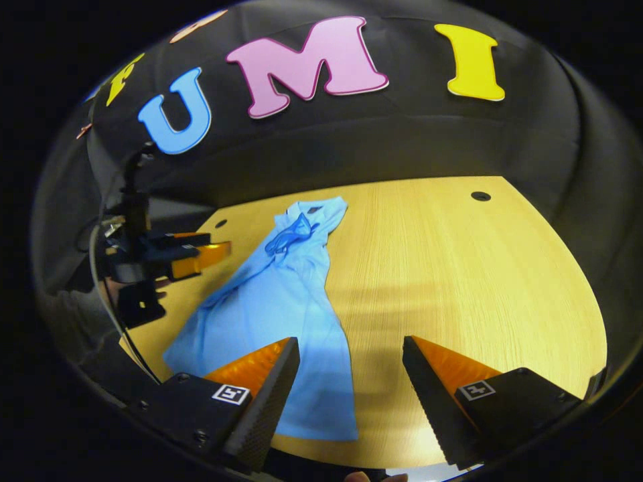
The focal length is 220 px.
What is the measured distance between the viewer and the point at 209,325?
1.123 feet

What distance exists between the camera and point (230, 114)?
0.453m

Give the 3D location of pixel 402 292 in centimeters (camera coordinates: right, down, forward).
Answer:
(11.7, 8.5, 28.9)

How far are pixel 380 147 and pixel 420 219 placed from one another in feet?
0.869

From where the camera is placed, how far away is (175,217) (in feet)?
2.604

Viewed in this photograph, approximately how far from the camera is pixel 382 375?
19.8cm

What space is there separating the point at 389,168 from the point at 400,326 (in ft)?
1.642

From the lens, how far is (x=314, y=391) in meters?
0.204

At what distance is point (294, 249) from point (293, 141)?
342 millimetres

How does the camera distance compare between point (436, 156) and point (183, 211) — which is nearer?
point (436, 156)

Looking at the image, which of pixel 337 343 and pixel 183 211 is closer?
pixel 337 343

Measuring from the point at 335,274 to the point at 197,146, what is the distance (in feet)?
2.020

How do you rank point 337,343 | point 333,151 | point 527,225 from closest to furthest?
point 337,343 → point 527,225 → point 333,151

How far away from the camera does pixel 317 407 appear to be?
0.600 ft

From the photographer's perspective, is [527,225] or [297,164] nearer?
[527,225]

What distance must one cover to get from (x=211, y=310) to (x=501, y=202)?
0.698 metres

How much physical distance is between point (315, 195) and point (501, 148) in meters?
0.613

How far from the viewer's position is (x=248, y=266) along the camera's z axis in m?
0.443

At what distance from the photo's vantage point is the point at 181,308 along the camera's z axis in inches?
16.38

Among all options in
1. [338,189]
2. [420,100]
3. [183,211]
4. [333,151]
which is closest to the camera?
[420,100]

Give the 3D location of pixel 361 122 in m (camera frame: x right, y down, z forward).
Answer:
(0.091, -0.344, 0.461)

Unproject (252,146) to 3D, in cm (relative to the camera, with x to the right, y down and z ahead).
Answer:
(-20.7, -31.1, 54.8)

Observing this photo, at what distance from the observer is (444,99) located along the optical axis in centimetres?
35.6
